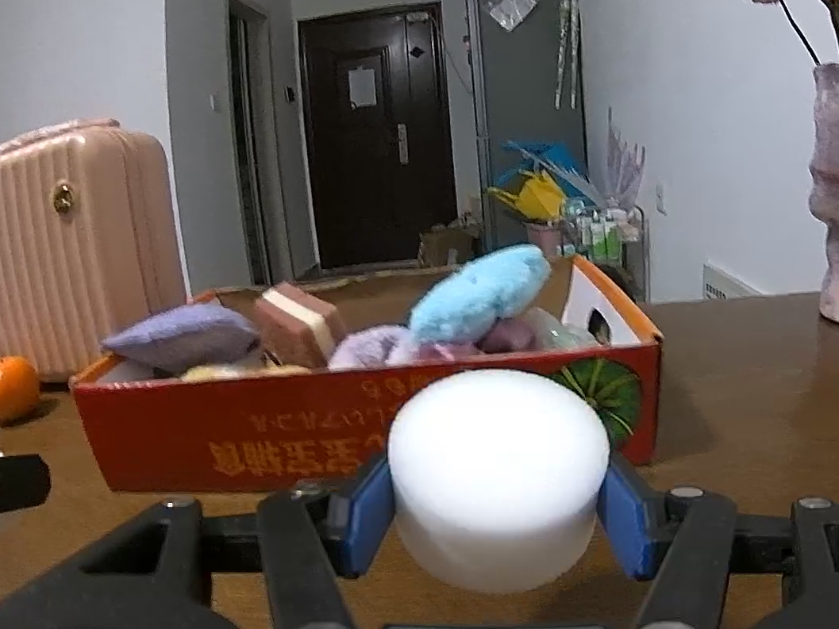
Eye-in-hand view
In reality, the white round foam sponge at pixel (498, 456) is 47 millimeters wide.
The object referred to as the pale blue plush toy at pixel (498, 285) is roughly 93 millimeters long.
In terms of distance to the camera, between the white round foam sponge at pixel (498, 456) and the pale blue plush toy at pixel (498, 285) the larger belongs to the pale blue plush toy.
